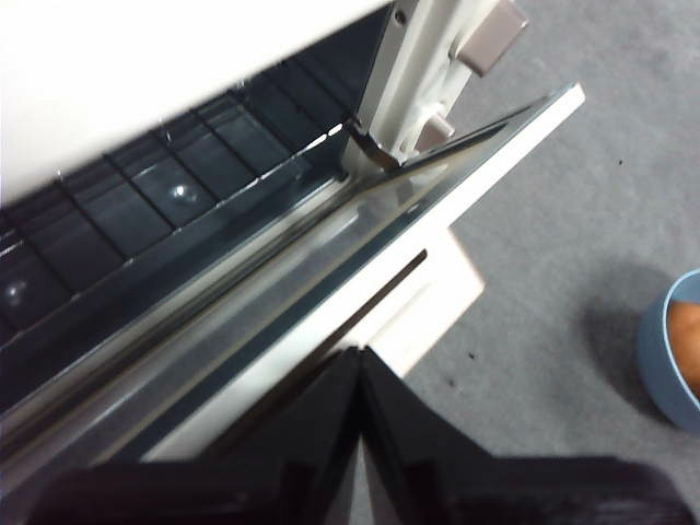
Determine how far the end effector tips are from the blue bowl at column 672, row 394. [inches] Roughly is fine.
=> Roughly 11 inches.
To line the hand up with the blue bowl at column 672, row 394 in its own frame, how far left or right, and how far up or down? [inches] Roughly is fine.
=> Right: 8 inches; down: 5 inches.
